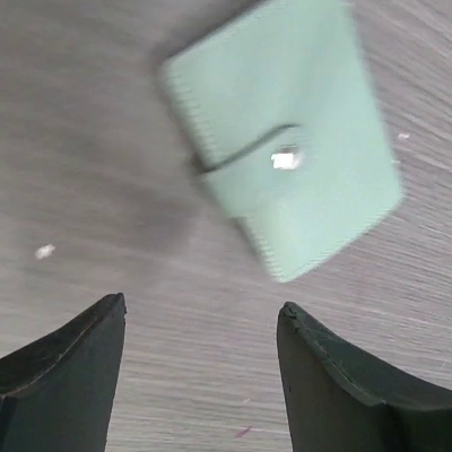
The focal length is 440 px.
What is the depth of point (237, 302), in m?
0.21
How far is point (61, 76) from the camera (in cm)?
15.3
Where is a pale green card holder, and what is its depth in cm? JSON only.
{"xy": [275, 86], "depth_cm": 17.5}
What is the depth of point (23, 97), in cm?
15.2
